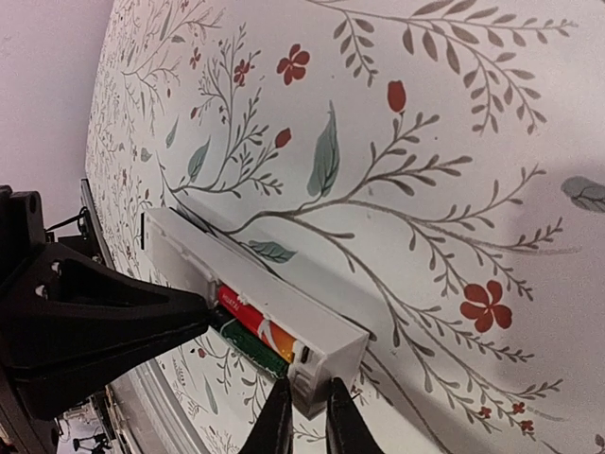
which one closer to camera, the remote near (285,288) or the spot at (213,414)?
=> The remote near (285,288).
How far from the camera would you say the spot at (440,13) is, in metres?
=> 0.071 metres.
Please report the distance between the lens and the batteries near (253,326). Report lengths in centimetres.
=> 10.6 centimetres.
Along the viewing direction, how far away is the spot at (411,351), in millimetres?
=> 87 millimetres.
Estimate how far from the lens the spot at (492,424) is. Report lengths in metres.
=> 0.068 metres.
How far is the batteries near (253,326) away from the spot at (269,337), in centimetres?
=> 0.9 centimetres.
